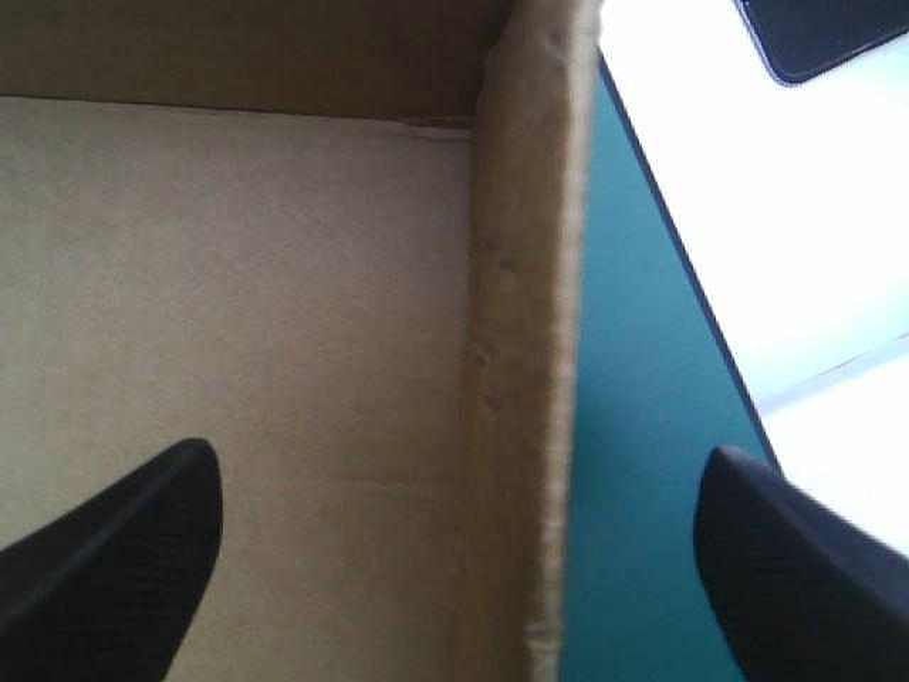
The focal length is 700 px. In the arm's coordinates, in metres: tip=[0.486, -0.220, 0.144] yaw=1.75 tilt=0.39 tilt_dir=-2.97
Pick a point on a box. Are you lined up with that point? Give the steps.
Box: at (257, 284)
Spot straight below the gripper: (455, 433)
Gap right in the image ≈ -0.054 m
Gap up in the image ≈ 0.038 m
Image right, in the arm's axes = (cos(yaw), sin(yaw)) = (cos(1.75), sin(1.75)) = (-0.178, 0.984)
Image up, in the arm's axes = (-sin(yaw), cos(yaw)) = (-0.984, -0.178)
Move = gap right · image right + gap up · image up = -0.054 · (-0.178, 0.984) + 0.038 · (-0.984, -0.178) = (-0.028, -0.060) m
Goal = tip + move = (0.486, -0.220) + (-0.028, -0.060) = (0.458, -0.280) m
Distance to move = √((-0.028)² + (-0.060)²) = 0.066 m
Lined up (within 0.02 m)? 0.066 ≥ 0.02, so no
